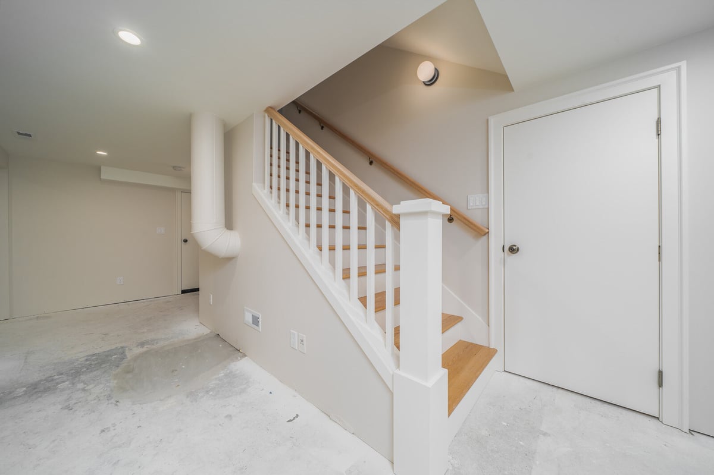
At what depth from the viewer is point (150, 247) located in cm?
412

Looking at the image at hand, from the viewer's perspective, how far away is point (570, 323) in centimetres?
155

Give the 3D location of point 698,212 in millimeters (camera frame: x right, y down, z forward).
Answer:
(1627, -119, 1238)

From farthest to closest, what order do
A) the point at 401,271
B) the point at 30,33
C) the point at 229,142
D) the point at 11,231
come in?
the point at 11,231 > the point at 229,142 > the point at 30,33 > the point at 401,271

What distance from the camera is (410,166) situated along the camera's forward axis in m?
2.23

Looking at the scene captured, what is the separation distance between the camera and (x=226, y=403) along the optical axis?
152 cm

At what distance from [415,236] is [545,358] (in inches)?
54.1

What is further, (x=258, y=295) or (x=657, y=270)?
(x=258, y=295)

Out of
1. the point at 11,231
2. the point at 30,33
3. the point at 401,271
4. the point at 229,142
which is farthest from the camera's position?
the point at 11,231

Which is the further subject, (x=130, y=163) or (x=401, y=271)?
(x=130, y=163)

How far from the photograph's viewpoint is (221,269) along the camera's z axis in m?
2.52

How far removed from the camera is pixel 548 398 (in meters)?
1.51

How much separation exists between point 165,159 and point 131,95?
5.46 feet

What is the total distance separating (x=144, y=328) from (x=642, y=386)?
157 inches

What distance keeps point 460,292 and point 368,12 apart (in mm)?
1787

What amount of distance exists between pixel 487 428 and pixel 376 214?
1808 millimetres

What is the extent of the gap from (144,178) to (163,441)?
3932 mm

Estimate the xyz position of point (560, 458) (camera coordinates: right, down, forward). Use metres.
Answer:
(0.87, 0.94, 1.11)

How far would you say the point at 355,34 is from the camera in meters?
1.34

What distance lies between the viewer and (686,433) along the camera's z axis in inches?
48.5

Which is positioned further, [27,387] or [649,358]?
[27,387]

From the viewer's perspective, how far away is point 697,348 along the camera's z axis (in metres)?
1.24

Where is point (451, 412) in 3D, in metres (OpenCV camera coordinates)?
(0.43, 0.80, 1.19)
